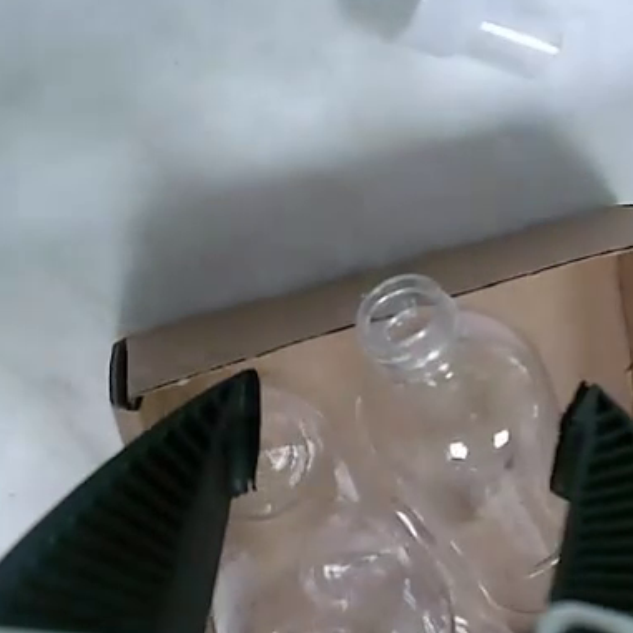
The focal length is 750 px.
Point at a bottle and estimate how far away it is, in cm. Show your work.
Location: (456, 407)
Edges: (396, 484), (553, 394)
Size in the image = √((553 − 396)² + (484 − 394)²) = 181 px
True size ≈ 5.9 cm
Distance from the camera = focal length × true size ÷ size in the image = 750 × 5.9 ÷ 181 = 24.4 cm
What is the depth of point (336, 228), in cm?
21.6
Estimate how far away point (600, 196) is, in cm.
23.3
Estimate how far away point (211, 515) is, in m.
0.11
